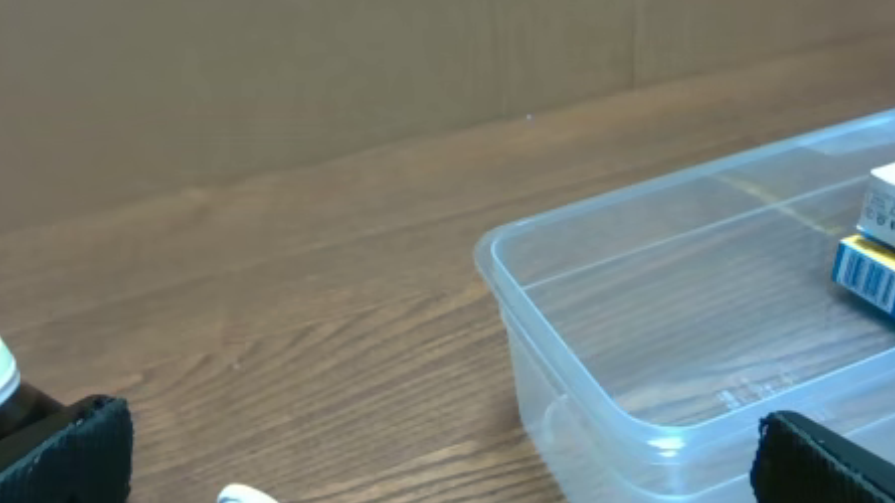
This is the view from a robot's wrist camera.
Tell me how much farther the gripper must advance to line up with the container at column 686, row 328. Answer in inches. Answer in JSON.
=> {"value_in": 8.5}
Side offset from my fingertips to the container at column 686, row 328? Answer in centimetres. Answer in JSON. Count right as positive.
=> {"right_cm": 13.2}
